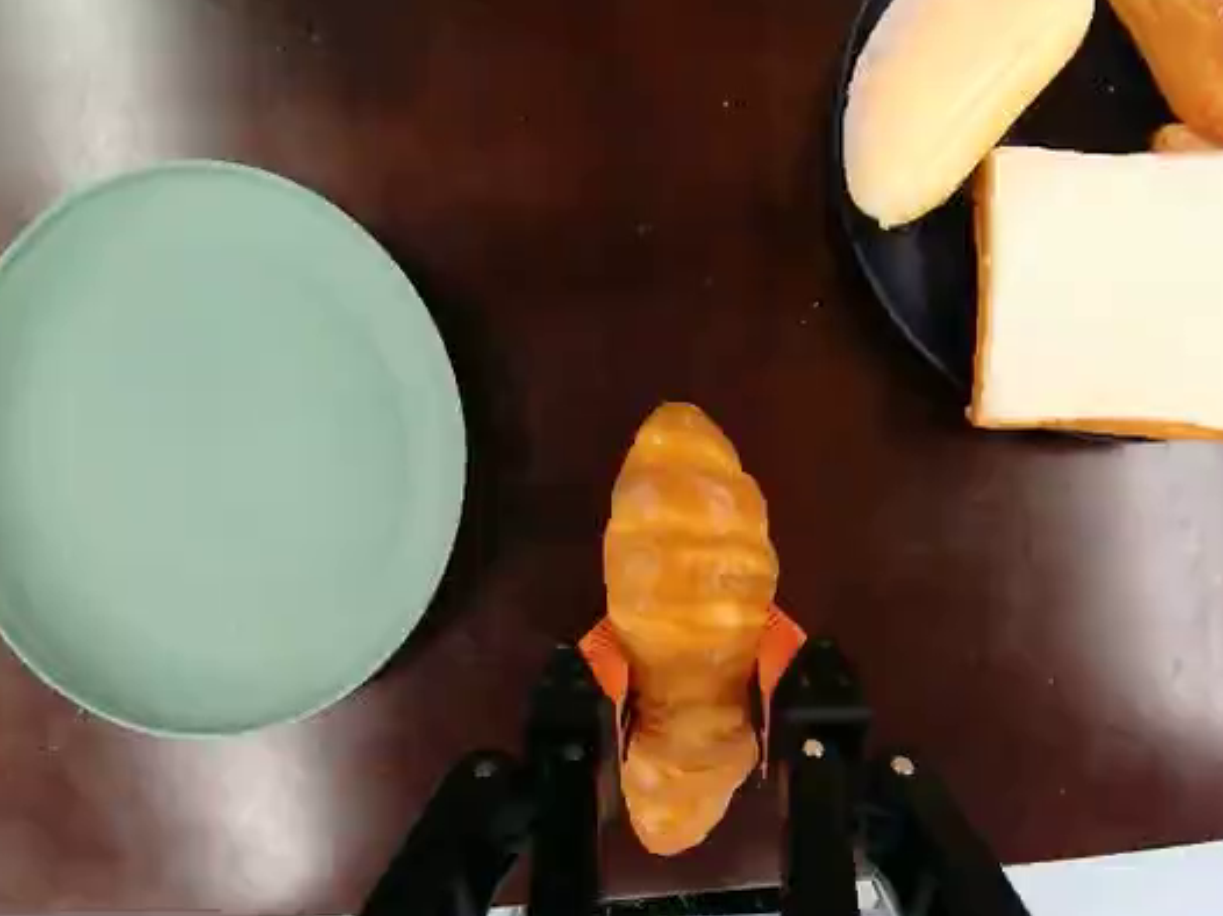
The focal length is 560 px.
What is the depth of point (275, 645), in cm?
25.9
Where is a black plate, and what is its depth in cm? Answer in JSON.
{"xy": [924, 312], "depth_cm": 23.8}
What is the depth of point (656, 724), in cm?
15.8
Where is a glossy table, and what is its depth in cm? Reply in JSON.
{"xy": [601, 247], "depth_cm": 25.0}
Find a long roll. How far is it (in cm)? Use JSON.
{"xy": [963, 70], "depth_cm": 19.1}
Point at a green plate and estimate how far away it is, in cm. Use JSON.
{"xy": [205, 452], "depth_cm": 25.6}
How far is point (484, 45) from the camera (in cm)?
24.5
